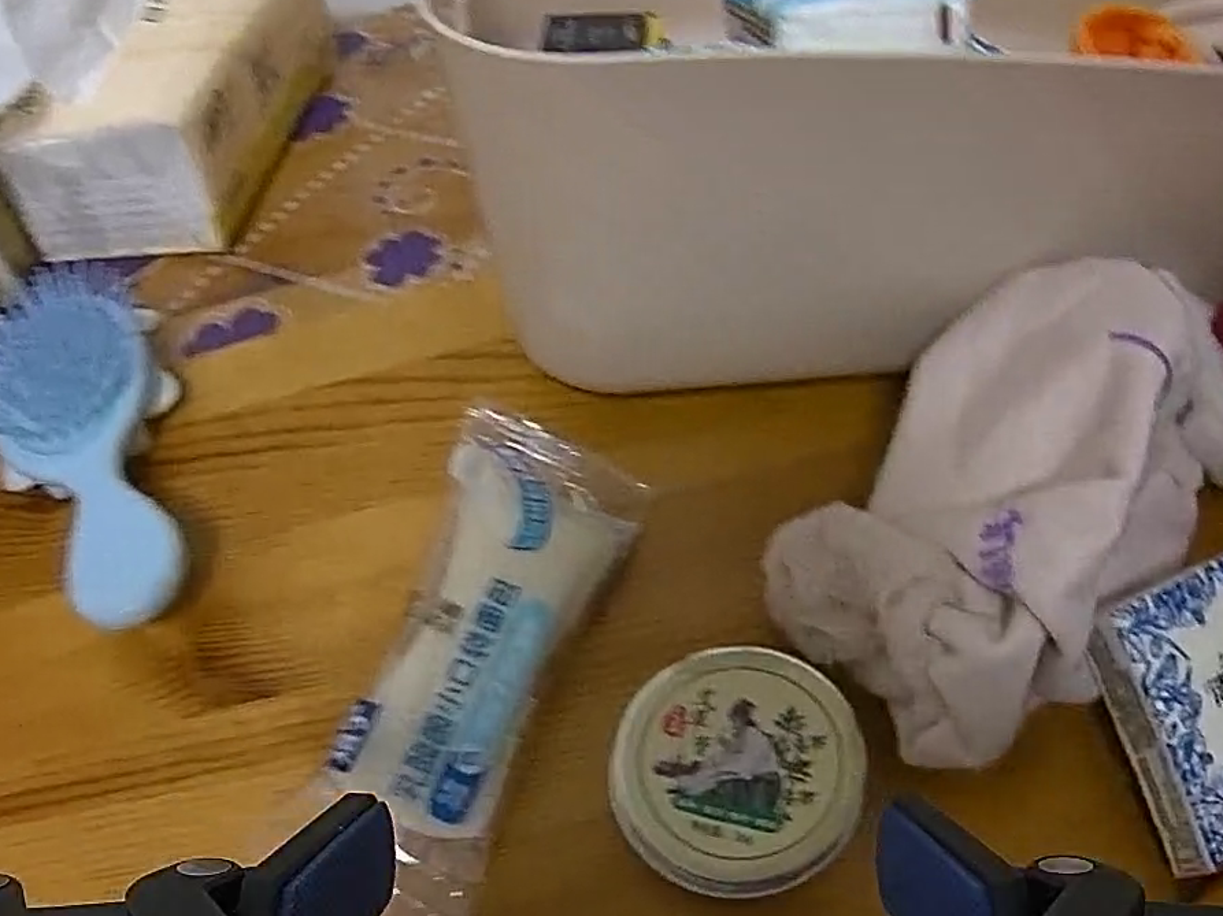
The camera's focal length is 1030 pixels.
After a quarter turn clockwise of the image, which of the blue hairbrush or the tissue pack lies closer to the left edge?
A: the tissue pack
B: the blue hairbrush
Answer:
B
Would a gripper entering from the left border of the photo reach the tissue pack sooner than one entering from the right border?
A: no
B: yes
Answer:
B
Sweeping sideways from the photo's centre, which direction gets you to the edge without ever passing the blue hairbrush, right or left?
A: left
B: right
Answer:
B
